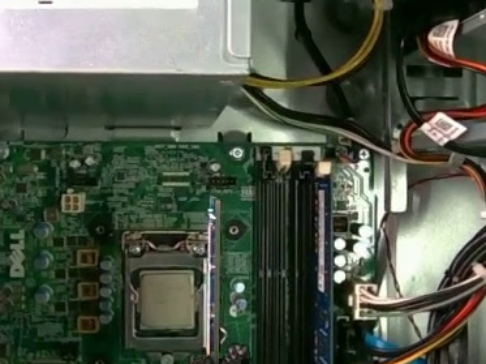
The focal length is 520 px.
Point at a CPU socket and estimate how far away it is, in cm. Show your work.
Pixel: (167, 313)
Endpoints: (165, 232), (167, 350)
Size in pixels = √((167 − 165)² + (350 − 232)²) = 118 px
Actual size ≈ 6.5 cm
Distance from the camera = focal length × actual size ÷ size in pixels = 520 × 6.5 ÷ 118 = 28.6 cm
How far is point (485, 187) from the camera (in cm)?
26.5
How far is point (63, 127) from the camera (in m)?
0.298
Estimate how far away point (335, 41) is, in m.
0.306
